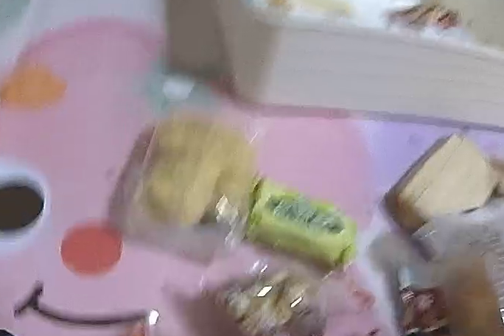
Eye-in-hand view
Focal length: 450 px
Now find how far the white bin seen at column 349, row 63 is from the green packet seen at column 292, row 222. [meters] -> Approximately 0.127 meters.
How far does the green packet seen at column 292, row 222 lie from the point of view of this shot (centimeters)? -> Approximately 24.3 centimeters.
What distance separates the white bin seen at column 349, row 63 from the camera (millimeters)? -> Approximately 287 millimeters.
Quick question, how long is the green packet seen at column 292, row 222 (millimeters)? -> Approximately 62 millimeters.
